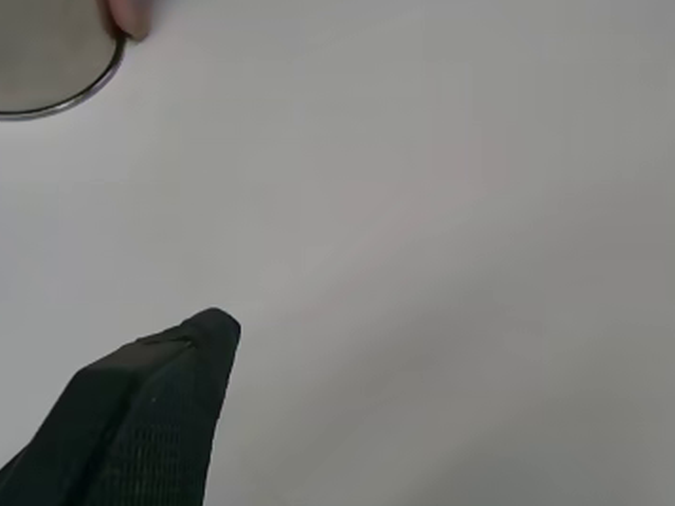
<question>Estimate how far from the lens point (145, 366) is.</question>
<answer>About 7.9 centimeters</answer>
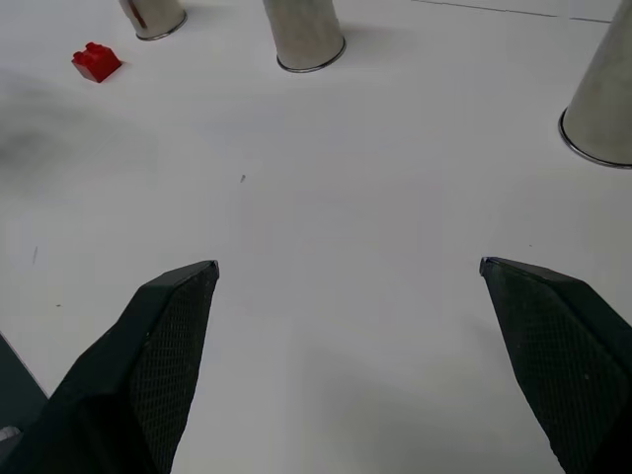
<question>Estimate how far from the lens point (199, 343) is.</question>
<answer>About 8.8 centimeters</answer>
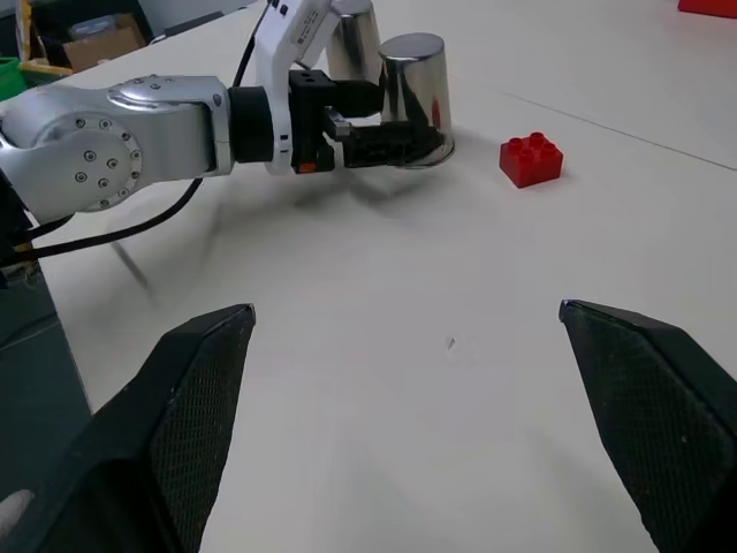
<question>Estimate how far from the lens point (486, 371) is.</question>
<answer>About 21.7 centimeters</answer>
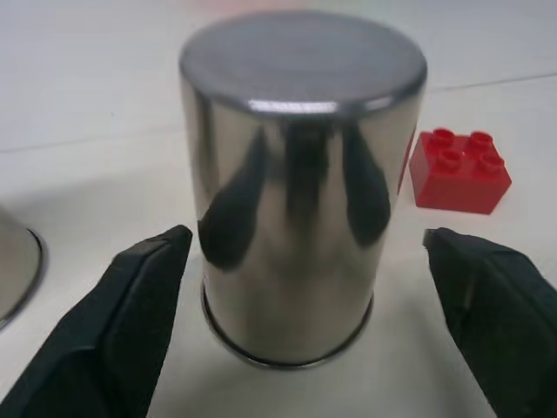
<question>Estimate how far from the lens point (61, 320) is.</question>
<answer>About 6.1 centimeters</answer>
